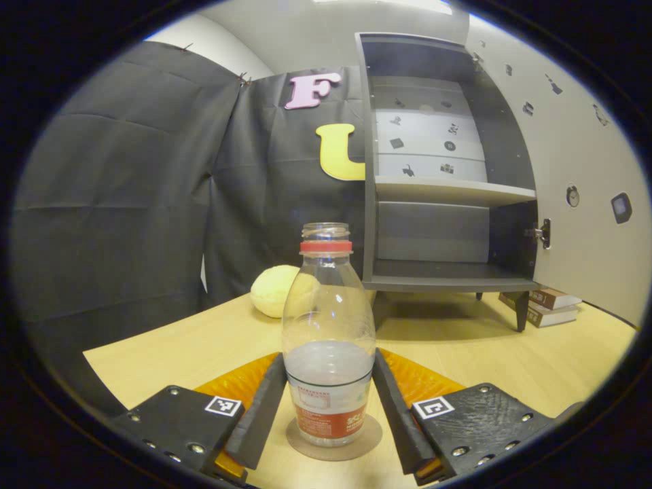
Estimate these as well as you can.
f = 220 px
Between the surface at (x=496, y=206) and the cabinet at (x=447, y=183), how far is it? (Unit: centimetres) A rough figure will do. 33 centimeters
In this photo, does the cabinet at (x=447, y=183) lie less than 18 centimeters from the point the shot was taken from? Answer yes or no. no
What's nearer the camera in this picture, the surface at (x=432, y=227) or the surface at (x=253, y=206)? the surface at (x=432, y=227)
